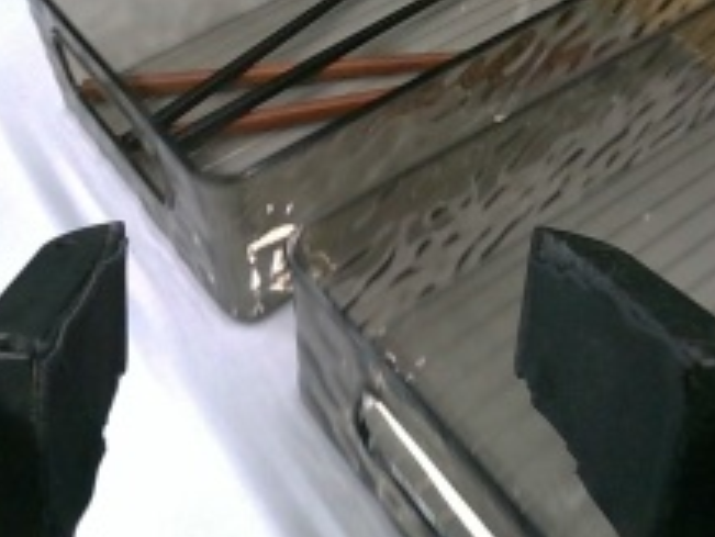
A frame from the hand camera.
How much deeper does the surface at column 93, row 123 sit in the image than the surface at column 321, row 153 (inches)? 2.7 inches
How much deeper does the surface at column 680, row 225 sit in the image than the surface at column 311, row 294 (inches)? 4.3 inches
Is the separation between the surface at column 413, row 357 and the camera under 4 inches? No
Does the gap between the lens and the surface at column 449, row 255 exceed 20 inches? No
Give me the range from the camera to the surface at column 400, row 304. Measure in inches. 9.8 inches
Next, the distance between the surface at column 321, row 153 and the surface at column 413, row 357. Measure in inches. 3.2 inches
